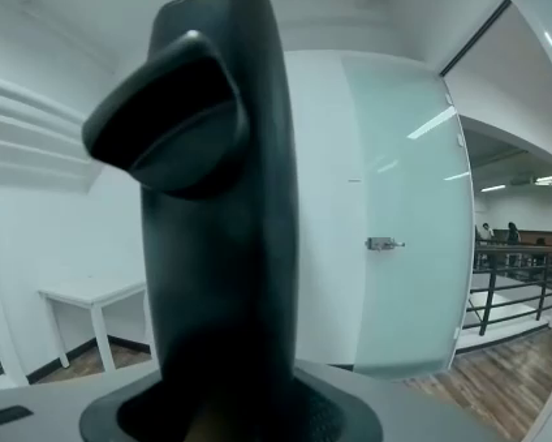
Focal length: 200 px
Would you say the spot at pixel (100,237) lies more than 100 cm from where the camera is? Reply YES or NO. YES
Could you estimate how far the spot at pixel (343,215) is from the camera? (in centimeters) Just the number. 127.7
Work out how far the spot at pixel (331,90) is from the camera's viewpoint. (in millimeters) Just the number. 1335
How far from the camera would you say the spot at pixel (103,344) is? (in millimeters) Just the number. 730
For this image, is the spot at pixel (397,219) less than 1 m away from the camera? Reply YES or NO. NO
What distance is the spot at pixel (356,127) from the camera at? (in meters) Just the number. 1.306
